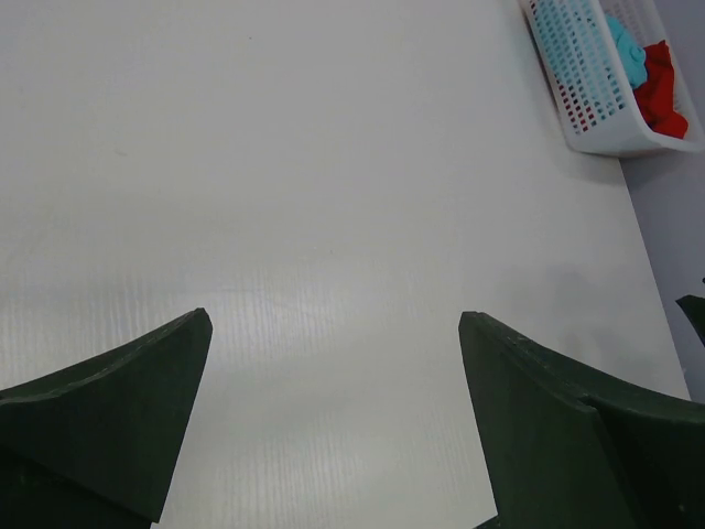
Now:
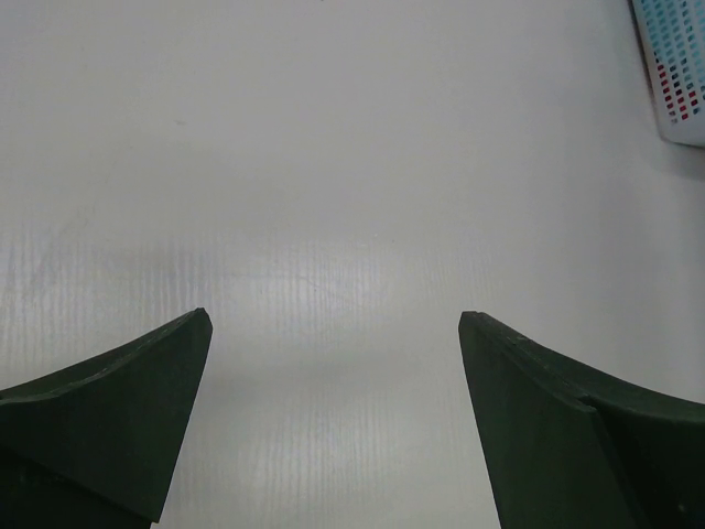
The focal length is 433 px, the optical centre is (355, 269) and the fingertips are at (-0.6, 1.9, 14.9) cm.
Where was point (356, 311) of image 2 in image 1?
[301, 317]
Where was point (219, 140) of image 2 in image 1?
[160, 169]
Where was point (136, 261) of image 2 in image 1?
[84, 284]
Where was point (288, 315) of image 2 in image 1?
[236, 326]
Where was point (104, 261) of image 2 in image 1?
[52, 286]
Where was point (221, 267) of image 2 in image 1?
[169, 284]
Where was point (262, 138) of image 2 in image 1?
[202, 165]
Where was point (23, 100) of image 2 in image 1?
out of view
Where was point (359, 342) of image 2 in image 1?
[306, 346]
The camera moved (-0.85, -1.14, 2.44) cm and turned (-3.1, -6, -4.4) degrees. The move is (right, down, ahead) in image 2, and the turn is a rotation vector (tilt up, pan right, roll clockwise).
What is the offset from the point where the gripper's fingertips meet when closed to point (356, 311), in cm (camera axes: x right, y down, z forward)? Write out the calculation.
Match in image 1: (301, 317)
Lens distortion: small
With the camera's turn undone = (301, 317) rotated by (3.1, 6, 4.4) degrees = (344, 291)
Parallax in y = 291 - 311 = -20 px
Pixels from centre = 291 - 269 = 22 px
Depth = (focal length * move down - pixels from centre * move ahead) / parallax = (433 * (-1.14) - 22 * 2.44) / (-20) = (-493.62 - 53.68) / (-20) = -547.3 / (-20) = 27.4 cm
Right of the camera = (x - centre x) * depth / focal length = (356 - 355) * 27.4 / 433 = 0.1 cm
Down from the camera = (y - centre y) * depth / focal length = (311 - 269) * 27.4 / 433 = 2.7 cm
From the fingertips = (right, down, depth) - fingertips = (0.1, 2.7, 27.4) - (-0.6, 1.9, 14.9) = (0.7, 0.8, 12.5) cm
Between the fingers? no
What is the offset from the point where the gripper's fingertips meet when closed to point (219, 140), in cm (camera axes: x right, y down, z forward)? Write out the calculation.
Match in image 1: (160, 169)
Lens distortion: small
With the camera's turn undone = (160, 169) rotated by (3.1, 6, 4.4) degrees = (219, 136)
Parallax in y = 136 - 140 = -4 px, too small to triangulate
Depth by eye: about 25.7 cm
Right of the camera = (x - centre x) * depth / focal length = (219 - 355) * 25.7 / 433 = -8.1 cm
Down from the camera = (y - centre y) * depth / focal length = (140 - 269) * 25.7 / 433 = -7.7 cm
From the fingertips = (right, down, depth) - fingertips = (-8.1, -7.7, 25.7) - (-0.6, 1.9, 14.9) = (-7.5, -9.6, 10.8) cm
Between the fingers? no
